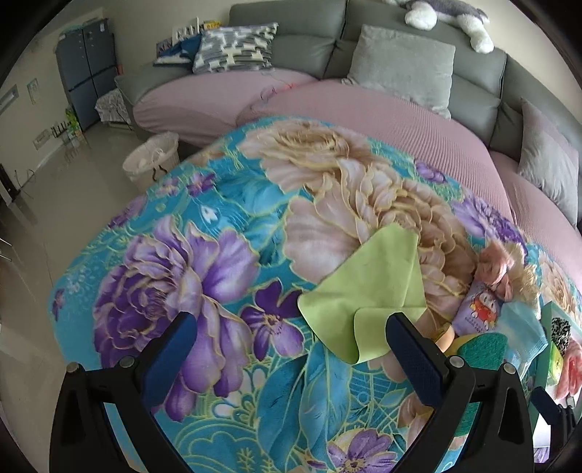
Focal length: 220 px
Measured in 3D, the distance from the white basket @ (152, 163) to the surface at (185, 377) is 30.1 inches.
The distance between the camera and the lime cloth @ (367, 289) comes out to 8.3 inches.
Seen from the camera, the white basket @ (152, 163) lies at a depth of 25.7 inches.
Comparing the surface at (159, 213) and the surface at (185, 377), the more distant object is the surface at (159, 213).
